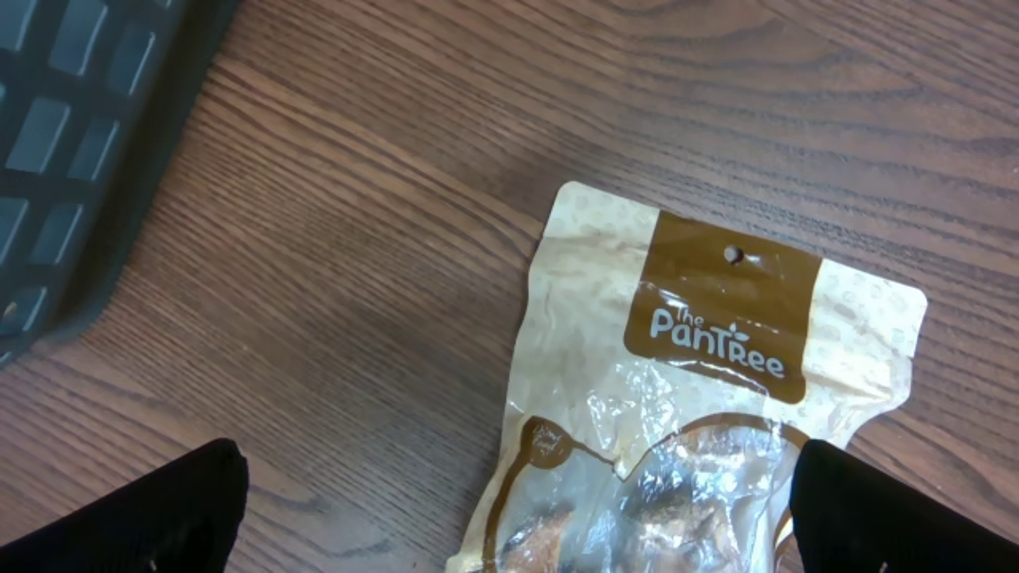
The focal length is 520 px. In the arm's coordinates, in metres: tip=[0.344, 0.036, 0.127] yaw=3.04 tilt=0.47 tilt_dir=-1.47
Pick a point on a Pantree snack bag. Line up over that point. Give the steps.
Pantree snack bag: pixel (717, 349)
Spot straight below the gripper: (537, 368)
Error right in the image: about 0.069 m
Error up in the image: about 0.012 m
Image right, in the arm's axes = (cos(yaw), sin(yaw)) = (cos(3.04), sin(3.04)) = (-0.995, 0.101)
Image up, in the arm's axes = (-sin(yaw), cos(yaw)) = (-0.101, -0.995)
Move = error right * image right + error up * image up = 0.069 * (-0.995, 0.101) + 0.012 * (-0.101, -0.995) = (-0.070, -0.005) m
New position = tip + move = (0.344, 0.036) + (-0.070, -0.005) = (0.274, 0.031) m
Length of the move = sqrt((-0.070)^2 + (-0.005)^2) = 0.070 m
Already lined up (within 0.02 m)? 0.070 >= 0.02, so no
